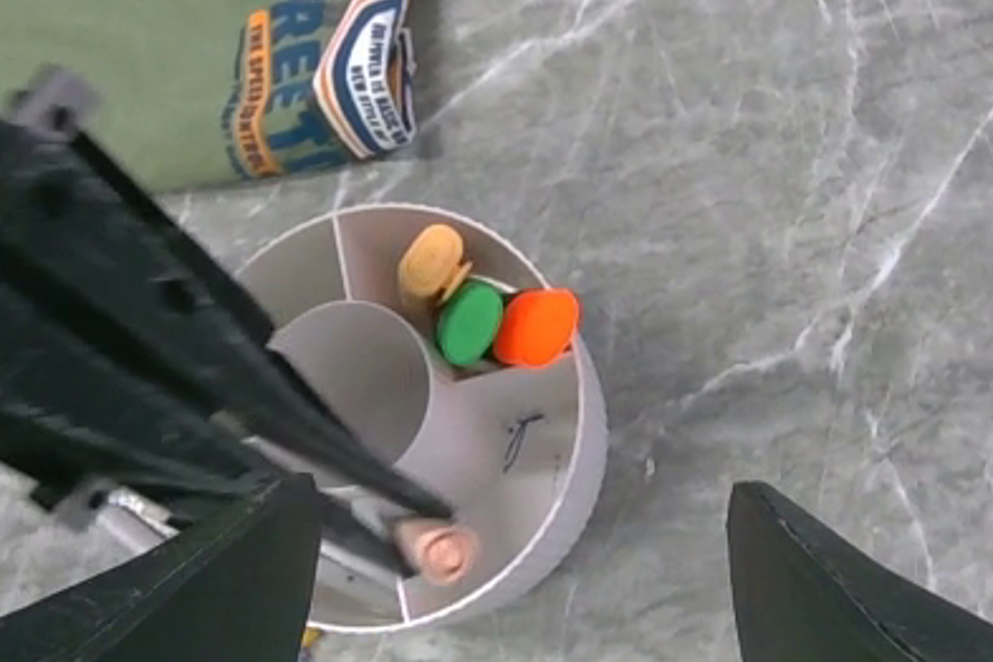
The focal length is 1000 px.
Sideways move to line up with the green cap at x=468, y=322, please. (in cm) left: 2.1 cm
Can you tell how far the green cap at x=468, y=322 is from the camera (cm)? ~30.9 cm
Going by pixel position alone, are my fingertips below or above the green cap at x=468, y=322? below
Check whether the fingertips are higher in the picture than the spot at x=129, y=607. yes
